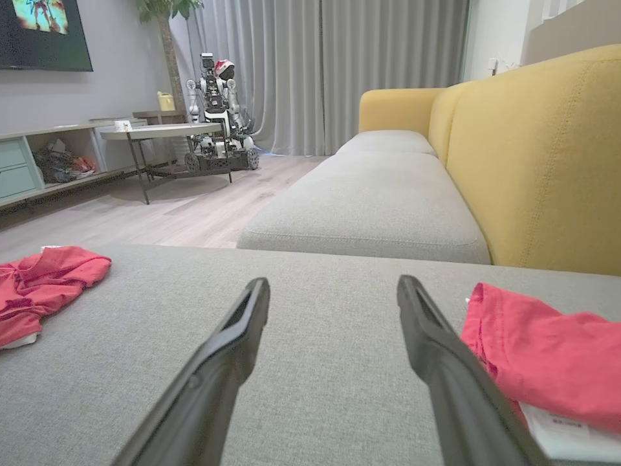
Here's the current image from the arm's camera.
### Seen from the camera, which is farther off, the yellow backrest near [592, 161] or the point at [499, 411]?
yellow backrest near [592, 161]

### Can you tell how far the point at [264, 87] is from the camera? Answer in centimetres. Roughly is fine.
385

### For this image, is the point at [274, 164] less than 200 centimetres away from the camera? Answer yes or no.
No

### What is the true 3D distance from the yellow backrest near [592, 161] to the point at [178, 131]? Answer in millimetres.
2249

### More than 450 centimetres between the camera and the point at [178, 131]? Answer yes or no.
No

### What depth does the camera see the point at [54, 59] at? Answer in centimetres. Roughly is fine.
234

